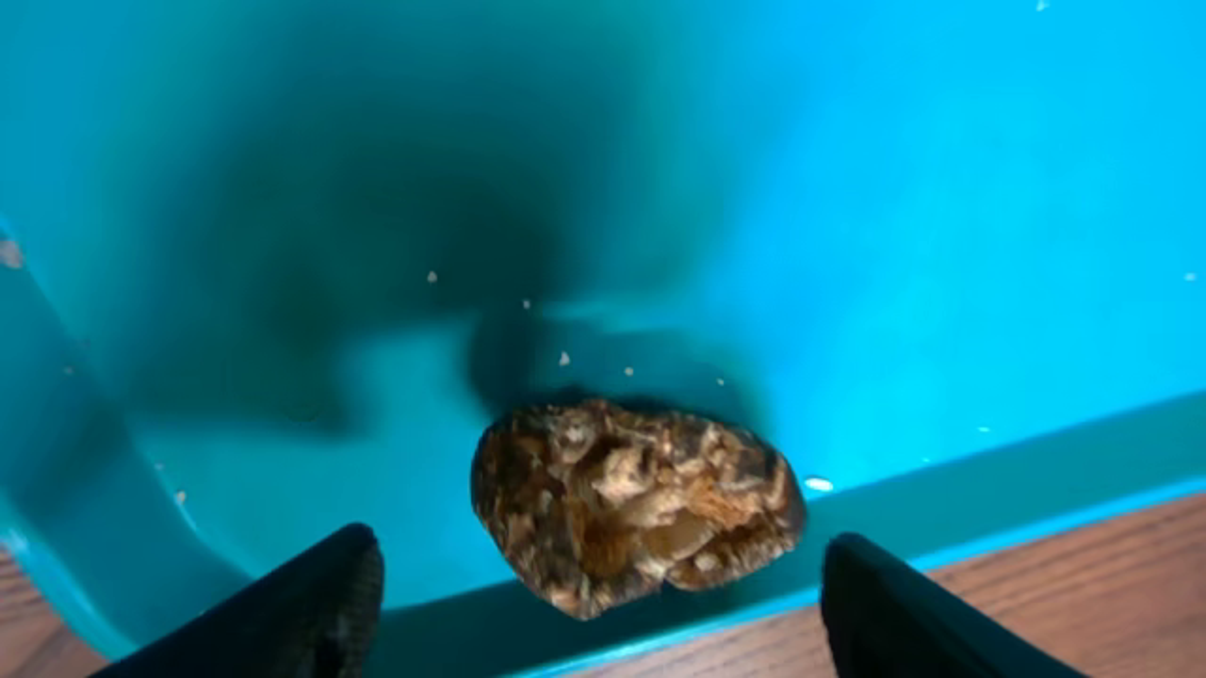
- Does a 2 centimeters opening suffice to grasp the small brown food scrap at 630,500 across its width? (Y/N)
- N
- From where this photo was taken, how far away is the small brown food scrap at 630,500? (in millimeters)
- approximately 98 millimeters
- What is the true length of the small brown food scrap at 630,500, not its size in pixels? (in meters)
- approximately 0.052 meters
